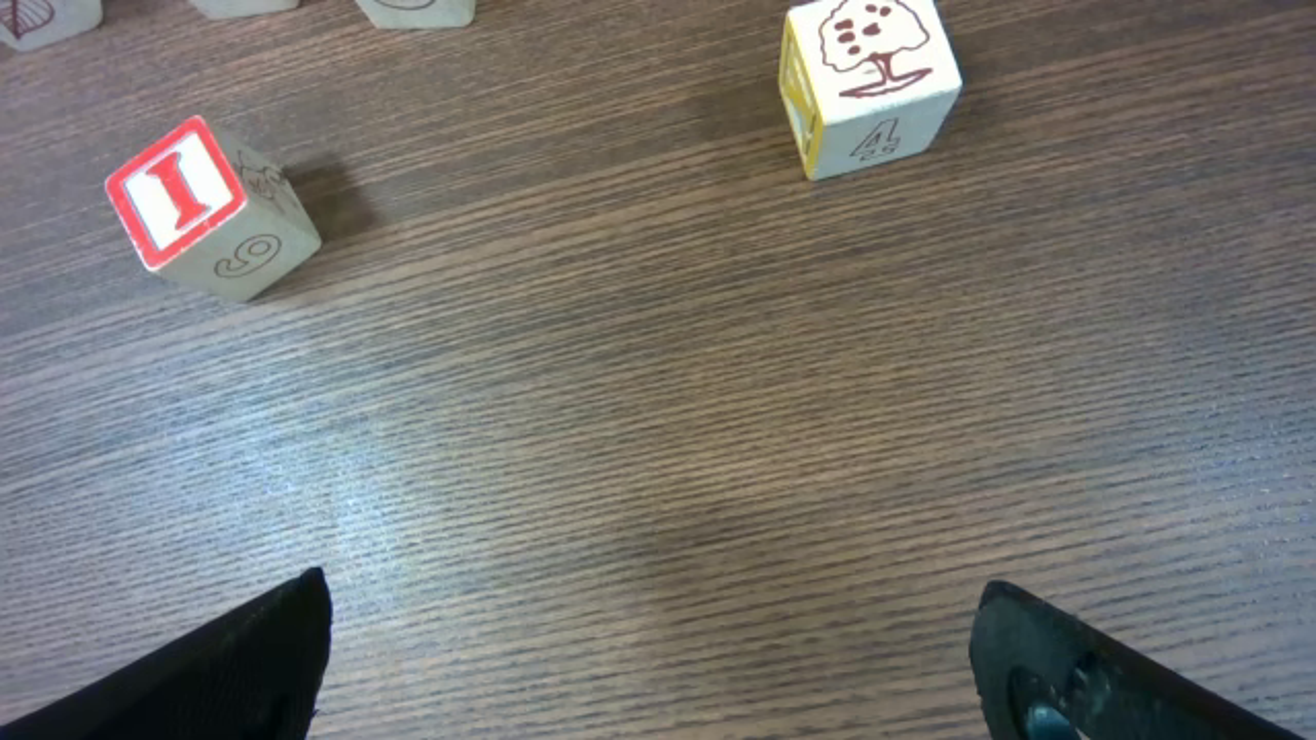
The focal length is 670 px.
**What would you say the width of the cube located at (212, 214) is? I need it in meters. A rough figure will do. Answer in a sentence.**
Width-wise, the cube located at (212, 214) comes in at 0.04 m.

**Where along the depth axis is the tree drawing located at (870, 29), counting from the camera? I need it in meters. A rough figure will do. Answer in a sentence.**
Measured from the camera, the tree drawing located at (870, 29) is 0.14 m away.

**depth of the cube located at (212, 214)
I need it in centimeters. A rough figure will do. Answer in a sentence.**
The camera is separated from the cube located at (212, 214) by 16 cm.

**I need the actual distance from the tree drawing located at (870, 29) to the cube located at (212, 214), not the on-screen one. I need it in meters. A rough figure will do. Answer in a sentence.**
Taking depth into account, the tree drawing located at (870, 29) and the cube located at (212, 214) are 0.16 m apart.

